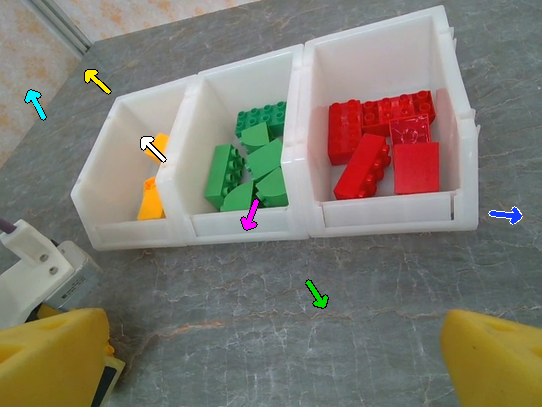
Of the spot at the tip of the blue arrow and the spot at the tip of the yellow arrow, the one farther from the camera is the spot at the tip of the yellow arrow.
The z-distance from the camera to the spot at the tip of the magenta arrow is 28.2cm.
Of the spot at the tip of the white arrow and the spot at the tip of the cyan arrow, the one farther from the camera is the spot at the tip of the cyan arrow.
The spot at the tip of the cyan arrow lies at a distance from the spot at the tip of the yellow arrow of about 15.4cm.
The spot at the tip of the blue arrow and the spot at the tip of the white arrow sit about 40.2cm from each other.
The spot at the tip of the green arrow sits 26.4cm from the camera.
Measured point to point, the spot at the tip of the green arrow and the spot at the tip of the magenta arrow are 8.9cm apart.
